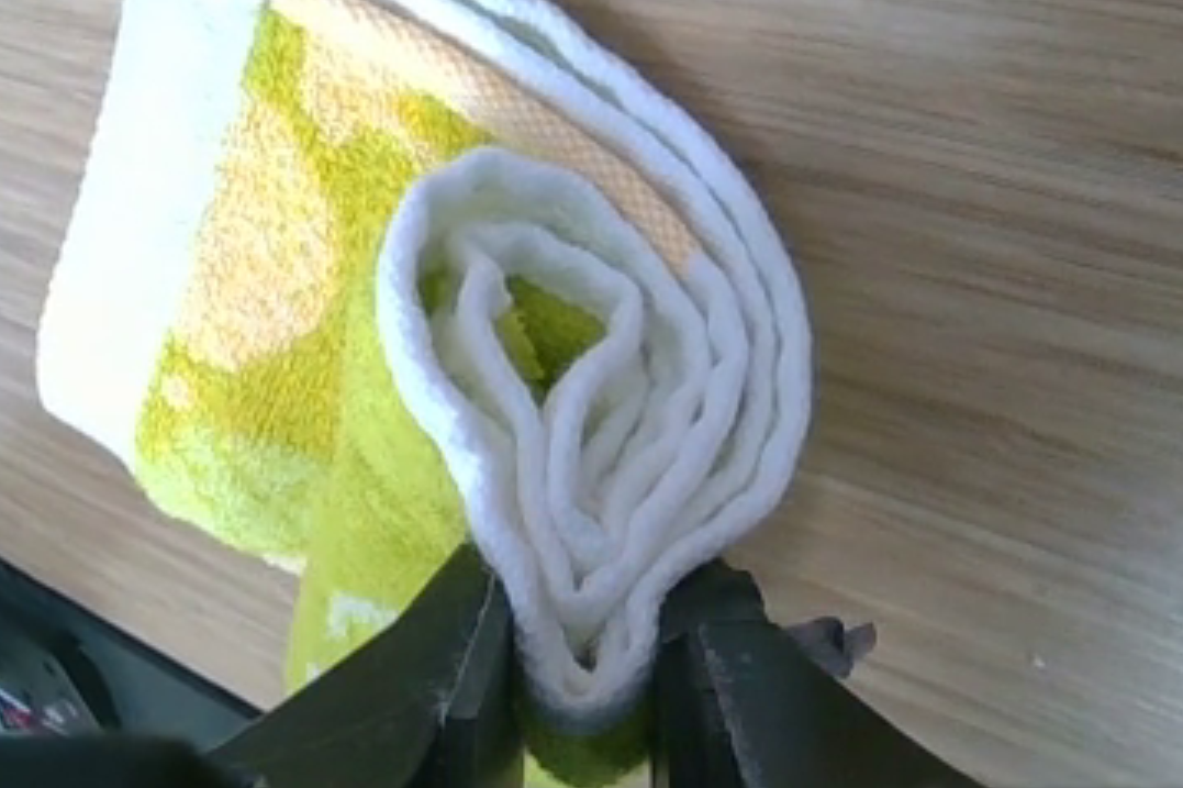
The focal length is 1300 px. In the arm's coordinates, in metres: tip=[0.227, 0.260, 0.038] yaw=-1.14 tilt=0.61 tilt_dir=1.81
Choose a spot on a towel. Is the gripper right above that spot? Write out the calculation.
Towel: pixel (406, 278)
Spot straight below the gripper: (710, 409)
Error right in the picture: about -0.022 m
Error up in the picture: about 0.031 m
Picture right, in the arm's axes = (cos(yaw), sin(yaw)) = (cos(-1.14), sin(-1.14)) = (0.418, -0.909)
Picture up, in the arm's axes = (-sin(yaw), cos(yaw)) = (0.909, 0.418)
Move = error right * picture right + error up * picture up = -0.022 * (0.418, -0.909) + 0.031 * (0.909, 0.418) = (0.019, 0.033) m
Target = tip + move = (0.227, 0.260) + (0.019, 0.033) = (0.246, 0.293) m
Distance to move = sqrt(0.019^2 + 0.033^2) = 0.038 m
Lined up (within 0.02 m)? 0.038 >= 0.02, so no
